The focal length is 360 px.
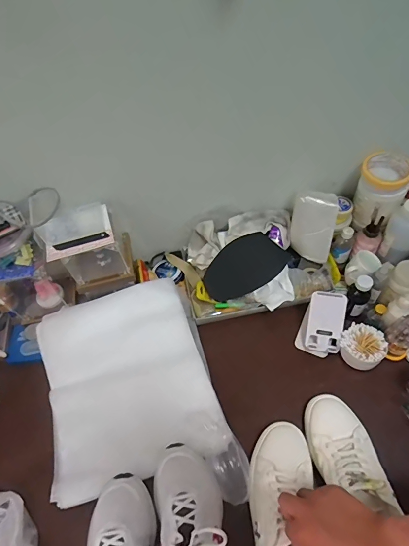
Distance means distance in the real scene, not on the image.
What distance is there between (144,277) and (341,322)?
45.4 centimetres

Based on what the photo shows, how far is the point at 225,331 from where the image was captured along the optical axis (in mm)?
803

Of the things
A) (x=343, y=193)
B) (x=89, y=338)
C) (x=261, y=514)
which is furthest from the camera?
(x=343, y=193)

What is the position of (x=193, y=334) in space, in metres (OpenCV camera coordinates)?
(-0.024, 0.134, 0.786)

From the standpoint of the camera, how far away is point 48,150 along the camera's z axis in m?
0.75

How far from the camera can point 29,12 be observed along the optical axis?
2.158 ft

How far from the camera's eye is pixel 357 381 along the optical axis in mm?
725

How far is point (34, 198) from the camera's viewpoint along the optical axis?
645 millimetres

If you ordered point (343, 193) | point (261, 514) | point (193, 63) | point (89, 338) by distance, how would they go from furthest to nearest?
point (343, 193) → point (89, 338) → point (193, 63) → point (261, 514)

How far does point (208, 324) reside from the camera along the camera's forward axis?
815 millimetres

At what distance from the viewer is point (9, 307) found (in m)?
0.78

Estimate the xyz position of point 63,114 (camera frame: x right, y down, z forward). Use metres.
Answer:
(-0.287, -0.322, 0.731)

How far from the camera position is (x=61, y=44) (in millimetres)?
676

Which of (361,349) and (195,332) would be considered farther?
(195,332)

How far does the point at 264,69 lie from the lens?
0.81m

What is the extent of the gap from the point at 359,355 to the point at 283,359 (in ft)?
0.50

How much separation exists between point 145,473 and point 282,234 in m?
0.56

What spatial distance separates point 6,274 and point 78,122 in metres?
0.34

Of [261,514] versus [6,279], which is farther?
[6,279]

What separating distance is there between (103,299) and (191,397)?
28.1 centimetres

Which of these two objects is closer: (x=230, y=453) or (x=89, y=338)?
(x=230, y=453)

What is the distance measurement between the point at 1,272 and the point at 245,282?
522 millimetres

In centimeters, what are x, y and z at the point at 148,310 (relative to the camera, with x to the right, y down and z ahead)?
(-12.0, 8.1, 77.4)
